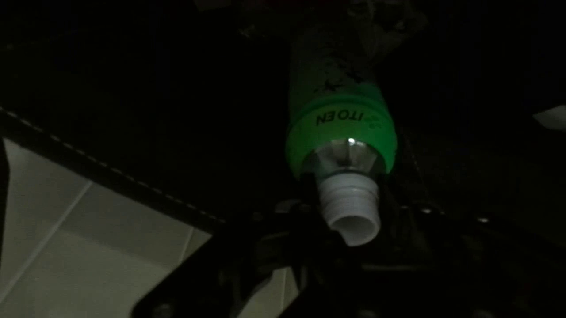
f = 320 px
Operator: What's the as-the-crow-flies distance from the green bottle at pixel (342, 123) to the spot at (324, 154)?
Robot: about 1.9 centimeters
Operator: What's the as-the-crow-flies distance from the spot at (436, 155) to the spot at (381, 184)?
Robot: about 12.0 centimeters
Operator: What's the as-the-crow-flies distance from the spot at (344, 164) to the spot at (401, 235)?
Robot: about 4.4 centimeters
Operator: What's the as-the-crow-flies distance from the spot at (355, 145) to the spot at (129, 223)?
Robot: about 17.7 centimeters
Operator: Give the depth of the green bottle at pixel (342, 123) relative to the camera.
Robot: about 17.1 centimeters
